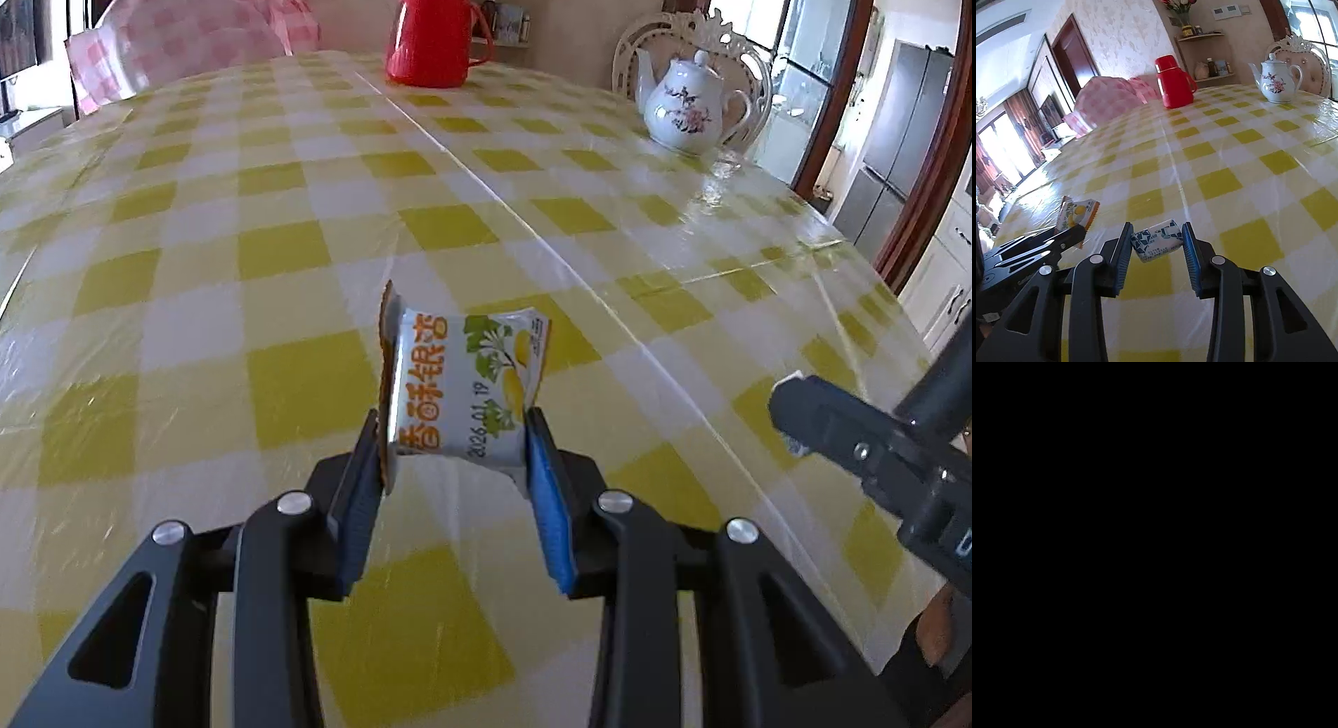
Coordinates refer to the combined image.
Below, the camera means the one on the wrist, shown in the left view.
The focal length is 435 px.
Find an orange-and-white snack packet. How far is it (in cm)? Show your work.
Pixel: (459, 383)
Edges: (383, 390), (536, 396)
Apparent span = sqrt((536 - 383)^2 + (396 - 390)^2) = 153 px
Actual span ≈ 4.1 cm
Depth = focal length * actual span / apparent span = 435 * 4.1 / 153 = 11.7 cm
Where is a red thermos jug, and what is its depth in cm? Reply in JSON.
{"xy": [434, 21], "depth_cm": 56.1}
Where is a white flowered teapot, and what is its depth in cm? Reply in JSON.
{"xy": [686, 108], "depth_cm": 51.8}
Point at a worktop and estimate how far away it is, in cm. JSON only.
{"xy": [192, 302], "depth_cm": 20.5}
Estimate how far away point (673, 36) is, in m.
1.075
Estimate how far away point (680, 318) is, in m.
0.258
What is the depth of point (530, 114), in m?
0.570
